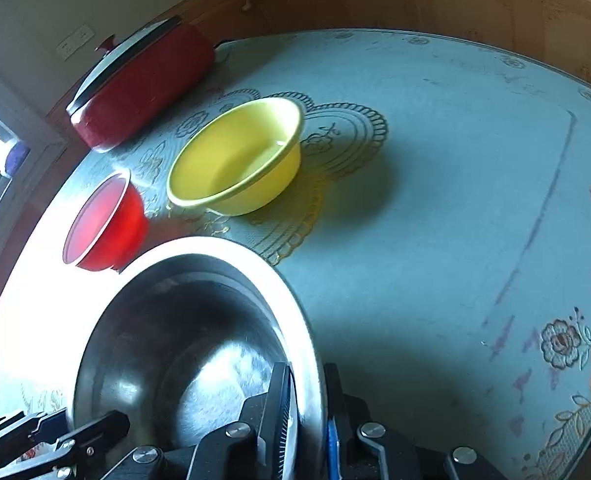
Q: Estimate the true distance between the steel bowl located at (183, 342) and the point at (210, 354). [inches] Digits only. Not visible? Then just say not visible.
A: 0.8
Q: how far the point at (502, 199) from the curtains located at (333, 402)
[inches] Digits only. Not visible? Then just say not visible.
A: not visible
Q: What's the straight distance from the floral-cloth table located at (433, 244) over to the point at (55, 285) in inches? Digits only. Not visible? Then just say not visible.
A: 19.3
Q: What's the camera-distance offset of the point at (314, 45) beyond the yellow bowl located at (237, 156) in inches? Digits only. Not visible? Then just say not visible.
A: 5.1
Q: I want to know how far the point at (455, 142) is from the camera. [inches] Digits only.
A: 7.7
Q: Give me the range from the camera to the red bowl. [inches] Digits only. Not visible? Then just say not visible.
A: 8.5
